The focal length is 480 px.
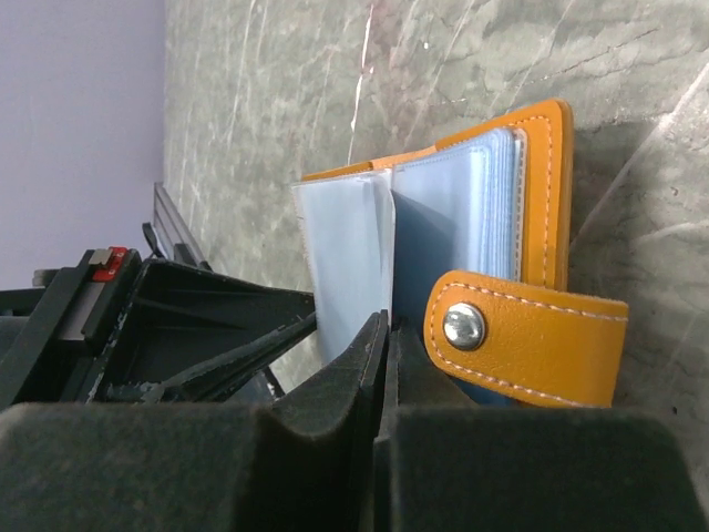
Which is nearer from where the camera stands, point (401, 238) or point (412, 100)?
point (401, 238)

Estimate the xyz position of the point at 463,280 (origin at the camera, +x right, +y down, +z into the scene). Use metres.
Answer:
(0.022, 0.003, 0.093)

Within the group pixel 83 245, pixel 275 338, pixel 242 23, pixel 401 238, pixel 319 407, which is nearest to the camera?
pixel 319 407

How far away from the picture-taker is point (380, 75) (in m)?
0.190

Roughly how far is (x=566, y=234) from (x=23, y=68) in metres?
0.681

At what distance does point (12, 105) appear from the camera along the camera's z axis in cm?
59.8

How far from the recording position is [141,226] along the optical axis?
0.729 meters

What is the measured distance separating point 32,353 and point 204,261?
31.0cm

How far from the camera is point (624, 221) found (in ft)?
0.339

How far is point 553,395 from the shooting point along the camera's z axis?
8.5 centimetres

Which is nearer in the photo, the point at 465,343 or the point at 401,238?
the point at 465,343

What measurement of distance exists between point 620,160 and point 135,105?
668 millimetres

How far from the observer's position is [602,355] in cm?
8.0

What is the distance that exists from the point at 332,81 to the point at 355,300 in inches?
4.42

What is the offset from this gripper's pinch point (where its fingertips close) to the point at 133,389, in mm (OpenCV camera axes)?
(-91, 27, 35)

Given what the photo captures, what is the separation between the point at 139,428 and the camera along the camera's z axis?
0.034 meters

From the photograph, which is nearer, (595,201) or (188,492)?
(188,492)

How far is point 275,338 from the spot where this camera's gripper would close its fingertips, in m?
0.083

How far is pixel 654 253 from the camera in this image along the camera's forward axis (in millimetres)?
98

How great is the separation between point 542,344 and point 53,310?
6.94 inches

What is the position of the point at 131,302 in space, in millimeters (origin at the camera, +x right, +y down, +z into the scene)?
(-89, 15, 205)

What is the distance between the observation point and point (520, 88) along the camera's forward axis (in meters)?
0.128

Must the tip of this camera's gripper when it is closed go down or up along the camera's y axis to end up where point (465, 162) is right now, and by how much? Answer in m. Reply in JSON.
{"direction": "up", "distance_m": 0.043}

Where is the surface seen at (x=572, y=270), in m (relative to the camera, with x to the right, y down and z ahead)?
(0.055, 0.001, 0.116)

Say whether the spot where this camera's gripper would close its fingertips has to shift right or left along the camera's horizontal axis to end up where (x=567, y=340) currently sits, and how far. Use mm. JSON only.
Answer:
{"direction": "right", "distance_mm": 27}

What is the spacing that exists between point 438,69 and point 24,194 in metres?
0.652

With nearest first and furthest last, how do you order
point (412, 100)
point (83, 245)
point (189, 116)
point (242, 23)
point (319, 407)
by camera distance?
point (319, 407) → point (412, 100) → point (242, 23) → point (189, 116) → point (83, 245)
